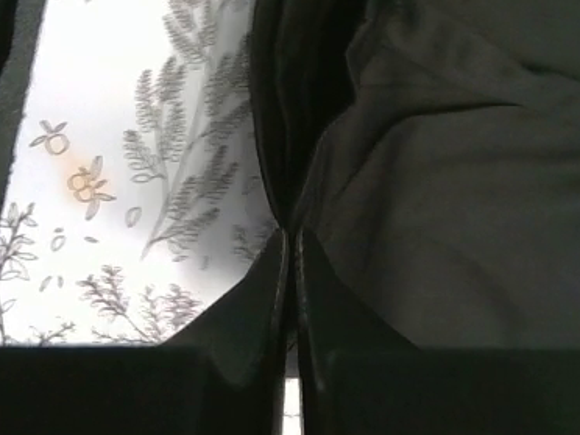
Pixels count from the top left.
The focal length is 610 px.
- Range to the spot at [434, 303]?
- 8.4 inches
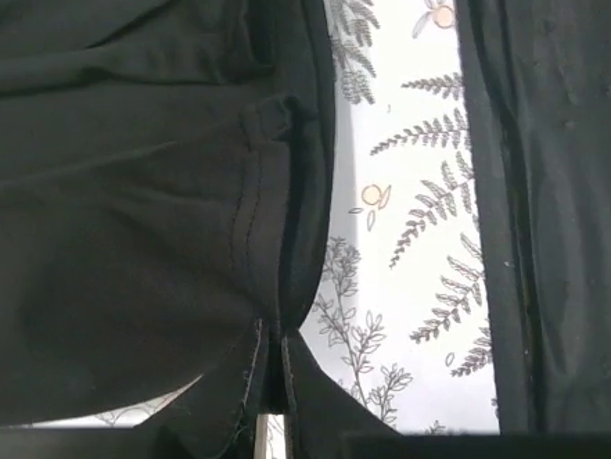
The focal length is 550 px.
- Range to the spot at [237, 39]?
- 8.5 inches
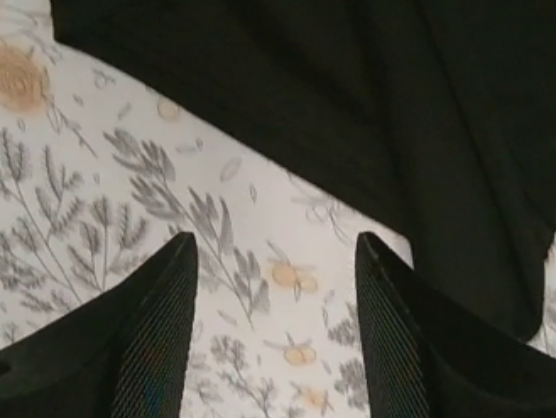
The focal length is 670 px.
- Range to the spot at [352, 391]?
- 12.9 inches
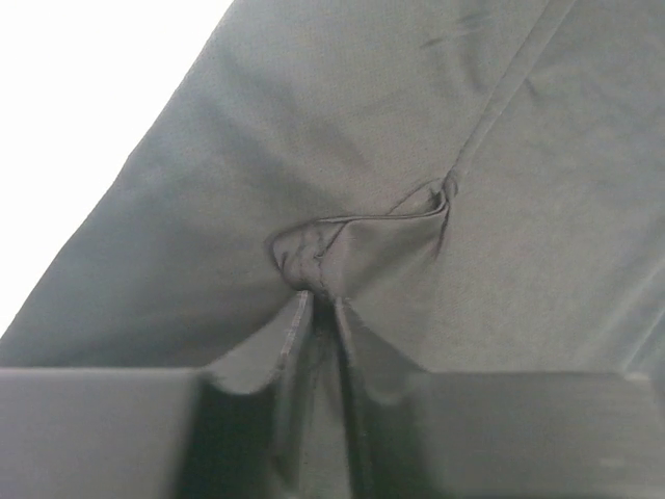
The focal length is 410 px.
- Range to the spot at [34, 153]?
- 5.0 inches
